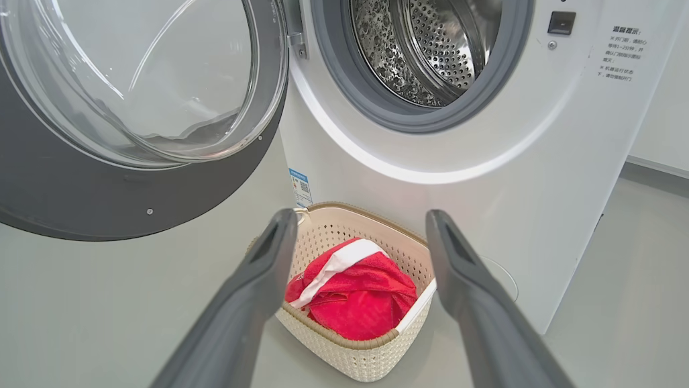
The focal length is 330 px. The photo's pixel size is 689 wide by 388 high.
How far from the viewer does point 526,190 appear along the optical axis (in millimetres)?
403

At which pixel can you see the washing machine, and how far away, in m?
[563, 170], 0.364 m

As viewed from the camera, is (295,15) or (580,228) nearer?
(580,228)

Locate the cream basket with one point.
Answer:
(355, 357)

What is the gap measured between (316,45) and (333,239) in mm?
335

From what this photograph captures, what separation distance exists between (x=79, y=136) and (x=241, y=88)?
0.232 m

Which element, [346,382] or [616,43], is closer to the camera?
[616,43]

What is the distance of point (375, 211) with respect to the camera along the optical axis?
59.6 centimetres

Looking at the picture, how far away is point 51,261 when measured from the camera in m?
0.751

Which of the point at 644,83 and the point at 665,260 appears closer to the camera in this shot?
the point at 644,83

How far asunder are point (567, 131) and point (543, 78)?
0.204 feet

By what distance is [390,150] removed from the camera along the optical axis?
531mm

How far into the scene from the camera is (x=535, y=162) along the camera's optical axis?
38.1cm

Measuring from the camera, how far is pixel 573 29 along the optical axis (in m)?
0.318

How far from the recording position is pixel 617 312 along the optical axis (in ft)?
1.732

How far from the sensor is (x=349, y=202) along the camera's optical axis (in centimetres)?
63.3

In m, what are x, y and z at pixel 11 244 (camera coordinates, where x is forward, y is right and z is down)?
(0.823, -0.869, 0.131)

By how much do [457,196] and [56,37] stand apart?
1.555 feet

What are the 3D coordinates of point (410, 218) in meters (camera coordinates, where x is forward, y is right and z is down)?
(0.549, 0.109, 0.041)
